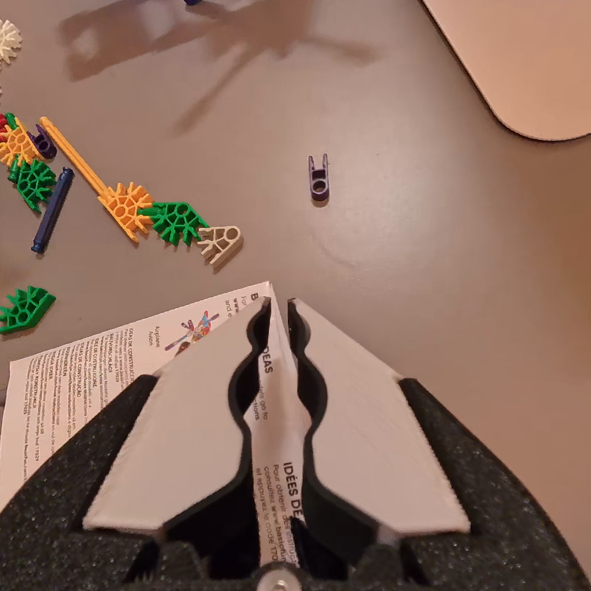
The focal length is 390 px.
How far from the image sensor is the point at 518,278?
0.591 ft

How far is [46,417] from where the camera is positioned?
0.179 metres

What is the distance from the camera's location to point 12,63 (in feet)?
0.953

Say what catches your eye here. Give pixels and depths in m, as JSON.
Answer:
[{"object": "beige base plate", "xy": [572, 29], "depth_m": 0.215}, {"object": "white instruction booklet", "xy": [80, 391], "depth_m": 0.181}, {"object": "green connector", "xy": [176, 223], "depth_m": 0.216}, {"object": "yellow rod", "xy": [77, 160], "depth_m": 0.243}, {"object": "purple clip", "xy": [319, 180], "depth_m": 0.209}]

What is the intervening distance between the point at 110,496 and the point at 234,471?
0.071ft

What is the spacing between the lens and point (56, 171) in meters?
0.251

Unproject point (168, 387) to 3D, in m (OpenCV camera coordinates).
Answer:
(-0.030, 0.022, 0.089)

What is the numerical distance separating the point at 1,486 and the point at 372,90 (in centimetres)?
27.5

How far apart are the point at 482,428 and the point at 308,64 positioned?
21.6cm

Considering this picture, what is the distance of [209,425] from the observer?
7.8cm

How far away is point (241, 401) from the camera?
0.096 meters

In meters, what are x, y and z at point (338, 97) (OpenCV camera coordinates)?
(0.023, -0.105, 0.231)

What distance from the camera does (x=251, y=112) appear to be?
0.238 meters

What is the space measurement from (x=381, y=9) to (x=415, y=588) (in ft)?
0.923

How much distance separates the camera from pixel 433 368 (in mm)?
173
